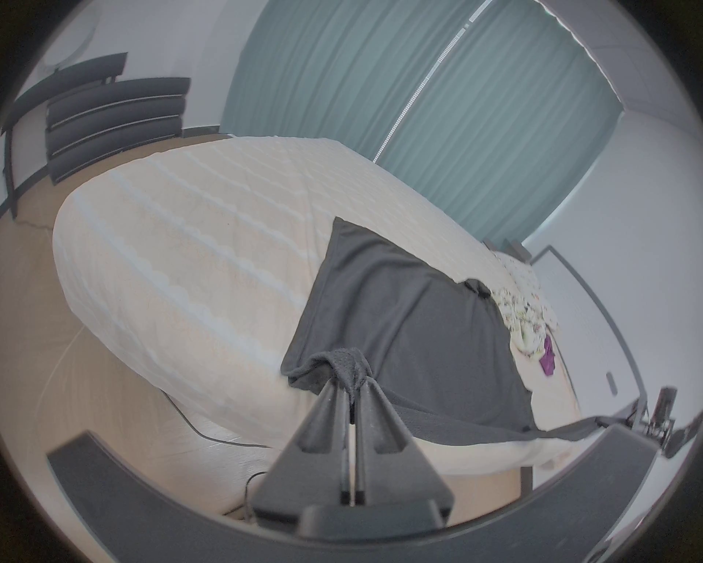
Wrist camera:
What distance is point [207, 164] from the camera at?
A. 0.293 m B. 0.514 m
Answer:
A
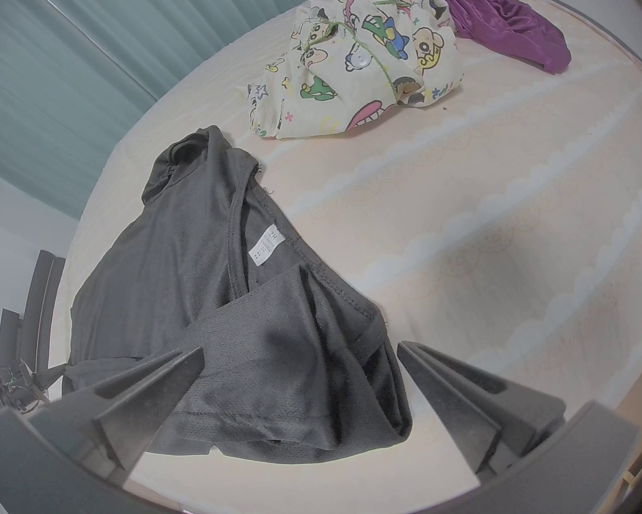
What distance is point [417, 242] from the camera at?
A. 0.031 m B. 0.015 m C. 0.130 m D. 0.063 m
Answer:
C
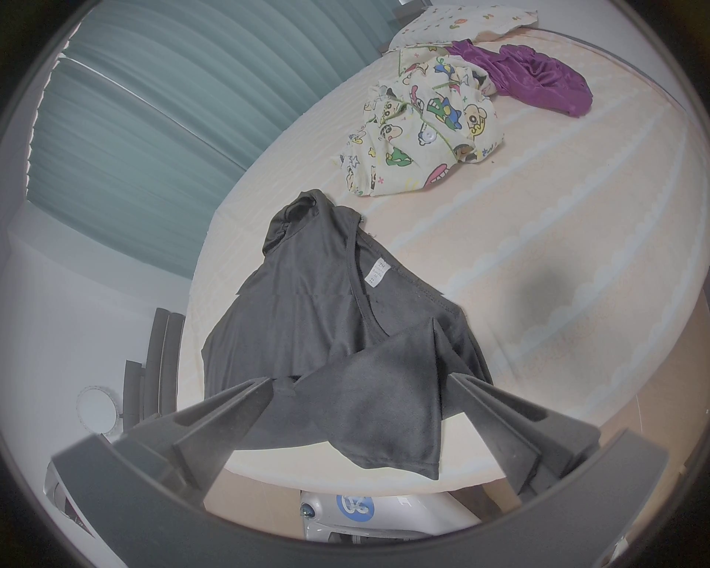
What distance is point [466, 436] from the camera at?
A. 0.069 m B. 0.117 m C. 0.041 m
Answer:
B
